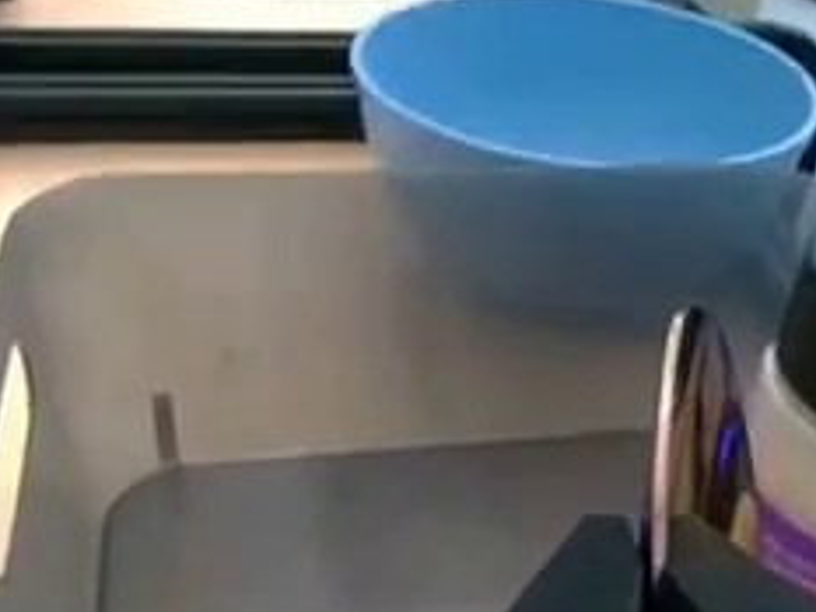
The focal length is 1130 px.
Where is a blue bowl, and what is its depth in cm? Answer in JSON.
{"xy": [586, 120], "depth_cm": 41.1}
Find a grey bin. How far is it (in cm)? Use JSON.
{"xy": [323, 449], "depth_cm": 30.0}
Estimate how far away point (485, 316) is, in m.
0.312
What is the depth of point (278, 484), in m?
0.292
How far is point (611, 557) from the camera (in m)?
0.094
